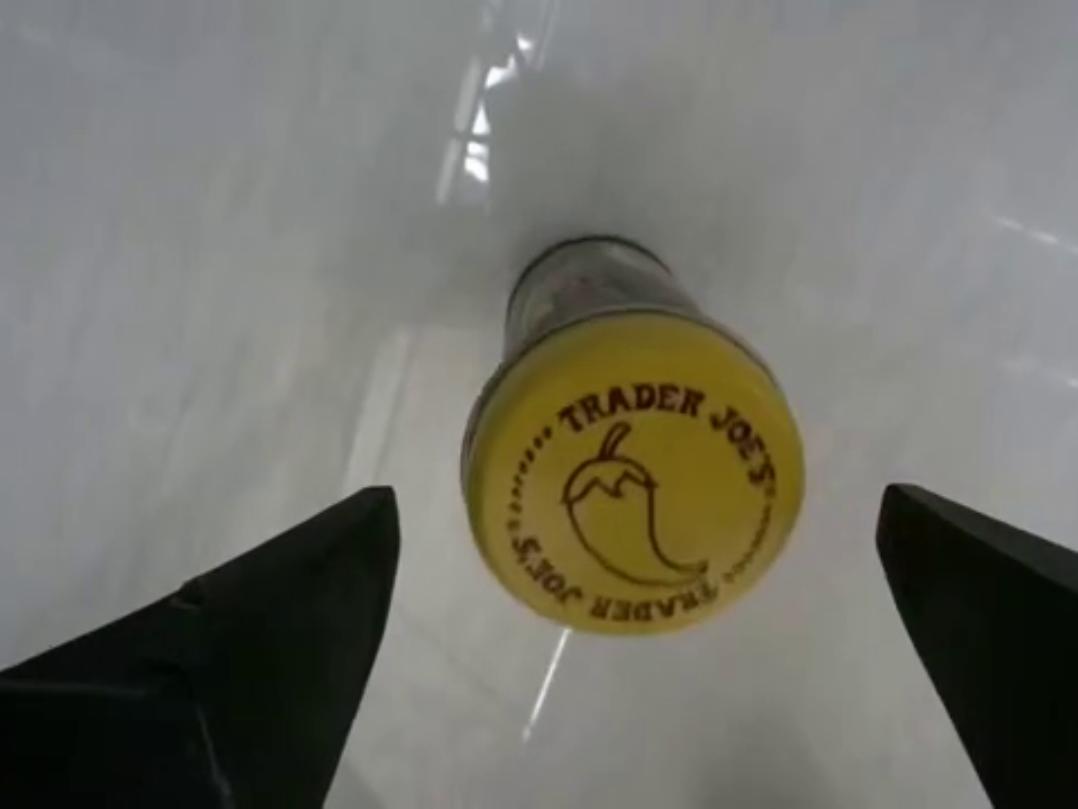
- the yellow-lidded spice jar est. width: 4.9 centimeters
